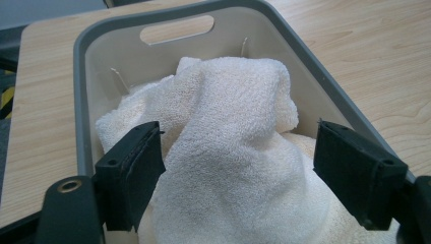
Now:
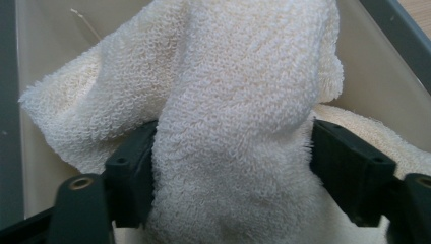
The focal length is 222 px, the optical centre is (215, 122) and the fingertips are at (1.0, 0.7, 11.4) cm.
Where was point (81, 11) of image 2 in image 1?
[118, 69]
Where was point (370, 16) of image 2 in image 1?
[312, 77]
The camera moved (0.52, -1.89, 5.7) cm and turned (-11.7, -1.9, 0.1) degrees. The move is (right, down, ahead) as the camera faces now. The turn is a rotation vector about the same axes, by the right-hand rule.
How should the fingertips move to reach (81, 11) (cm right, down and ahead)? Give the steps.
Match in image 1: (118, 69)
Lens distortion: small
With the camera's turn undone = (118, 69) rotated by (11.7, 1.9, -0.1) degrees = (120, 19)
Parallax in x = 120 - 81 = 39 px
Pixels from centre = 120 - 215 = -95 px
Depth = (focal length × move right - pixels from centre × move ahead) / parallax = (222 × 0.52 - (-95) × 5.7) / 39 = (115.44 - (-541.5)) / 39 = 656.94 / 39 = 16.8 cm
Right of the camera ≈ -10.3 cm
Down from the camera ≈ -8.5 cm
Offset = (right, down, depth) - fingertips = (-10.3, -8.5, 16.8) - (1.0, 0.7, 11.4) = (-11.3, -9.2, 5.4) cm
Between the fingers? no
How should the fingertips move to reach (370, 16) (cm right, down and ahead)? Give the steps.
Match in image 1: (312, 77)
Lens distortion: small
With the camera's turn undone = (312, 77) rotated by (11.7, 1.9, -0.1) degrees = (328, 26)
Parallax in x = 328 - 370 = -42 px
Pixels from centre = 328 - 215 = 113 px
Depth = (focal length × move right - pixels from centre × move ahead) / parallax = (222 × 0.52 - 113 × 5.7) / (-42) = (115.44 - 644.1) / (-42) = -528.66 / (-42) = 12.6 cm
Right of the camera = (x - centre x) × depth / focal length = (370 - 215) × 12.6 / 222 = 8.8 cm
Down from the camera = (y - centre y) × depth / focal length = (16 - 122) × 12.6 / 222 = -6.0 cm
Offset = (right, down, depth) - fingertips = (8.8, -6.0, 12.6) - (1.0, 0.7, 11.4) = (7.8, -6.7, 1.2) cm
Between the fingers? no
